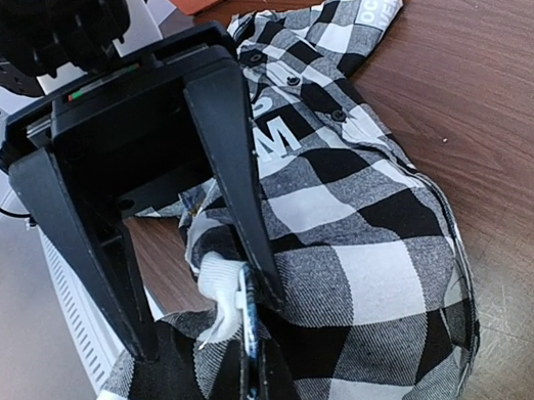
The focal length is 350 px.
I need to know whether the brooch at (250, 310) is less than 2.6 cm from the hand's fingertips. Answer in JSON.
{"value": true}
